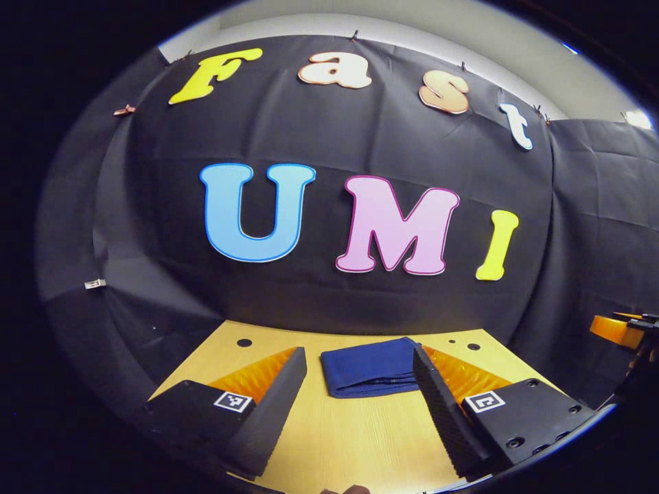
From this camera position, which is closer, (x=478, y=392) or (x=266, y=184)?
(x=478, y=392)

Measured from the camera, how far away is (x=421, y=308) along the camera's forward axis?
2.378 ft

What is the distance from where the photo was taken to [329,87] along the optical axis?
1.711 feet

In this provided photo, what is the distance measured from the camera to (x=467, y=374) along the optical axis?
8.0 centimetres

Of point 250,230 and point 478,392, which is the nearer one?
point 478,392

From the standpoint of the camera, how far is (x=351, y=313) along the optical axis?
29.22 inches

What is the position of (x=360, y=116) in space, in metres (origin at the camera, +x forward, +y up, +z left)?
(0.559, 0.453, -0.076)

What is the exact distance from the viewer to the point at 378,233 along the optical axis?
64.0 cm

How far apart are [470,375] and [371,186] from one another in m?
0.60

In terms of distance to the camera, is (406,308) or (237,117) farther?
(406,308)

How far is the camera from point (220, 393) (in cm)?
7.0

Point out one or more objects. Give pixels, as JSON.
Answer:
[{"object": "dark blue jeans", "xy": [371, 366]}, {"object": "wooden table", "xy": [348, 440]}]

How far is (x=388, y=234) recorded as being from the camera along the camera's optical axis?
64.1 centimetres

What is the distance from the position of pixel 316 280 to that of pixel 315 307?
125 millimetres

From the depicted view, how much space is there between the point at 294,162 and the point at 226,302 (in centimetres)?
58.6

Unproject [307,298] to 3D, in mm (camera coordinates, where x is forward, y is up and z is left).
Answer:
(724, -195, 79)

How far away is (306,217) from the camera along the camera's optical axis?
2.067 feet

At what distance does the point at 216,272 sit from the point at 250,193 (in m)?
0.32
